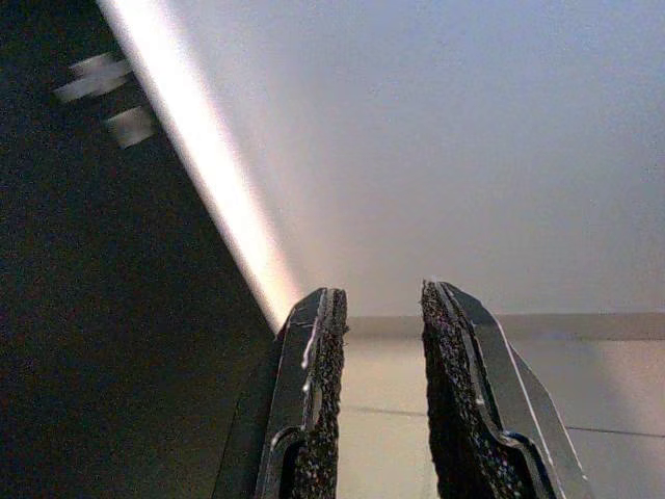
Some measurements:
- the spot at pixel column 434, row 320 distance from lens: 3.5 inches
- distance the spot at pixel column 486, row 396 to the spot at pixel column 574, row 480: 0.6 inches
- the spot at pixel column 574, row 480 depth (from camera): 2.5 inches
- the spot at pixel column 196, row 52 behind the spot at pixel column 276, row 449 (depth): 31.8 inches
